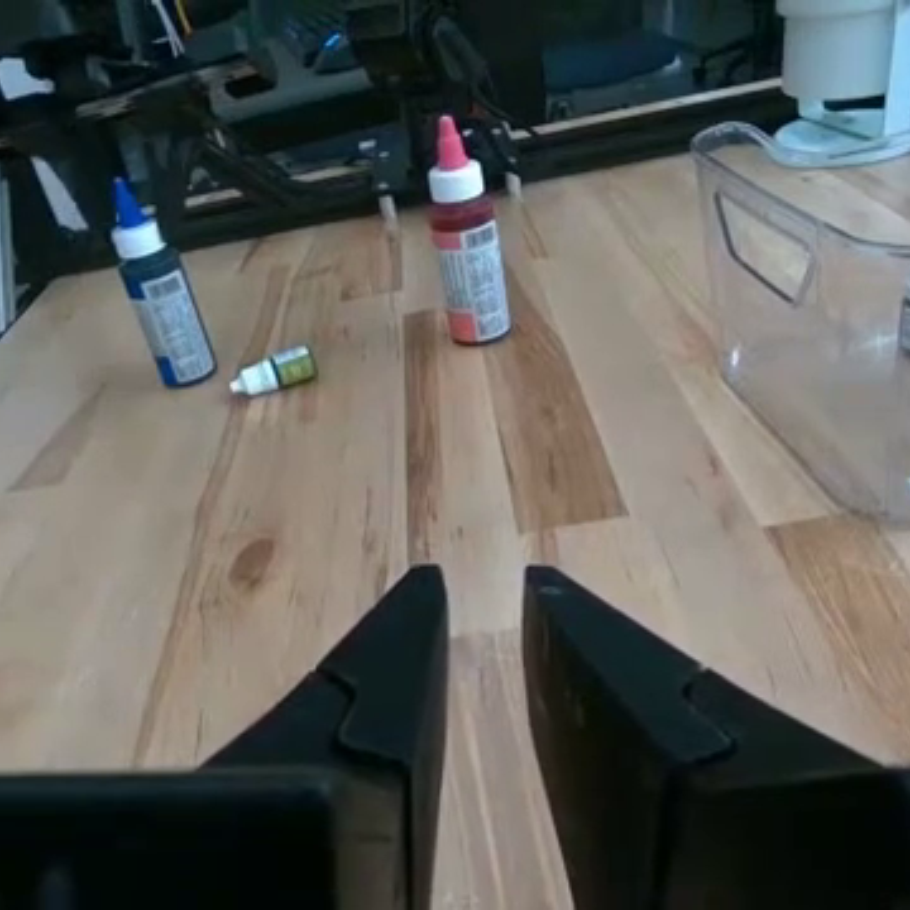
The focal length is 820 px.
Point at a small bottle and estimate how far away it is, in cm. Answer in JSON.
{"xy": [284, 367], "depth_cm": 46.1}
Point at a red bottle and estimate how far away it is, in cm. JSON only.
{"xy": [463, 211], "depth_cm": 42.7}
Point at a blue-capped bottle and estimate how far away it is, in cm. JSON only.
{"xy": [150, 264], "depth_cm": 45.5}
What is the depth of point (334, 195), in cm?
71.4
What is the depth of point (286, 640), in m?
0.299
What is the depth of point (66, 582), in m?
0.356
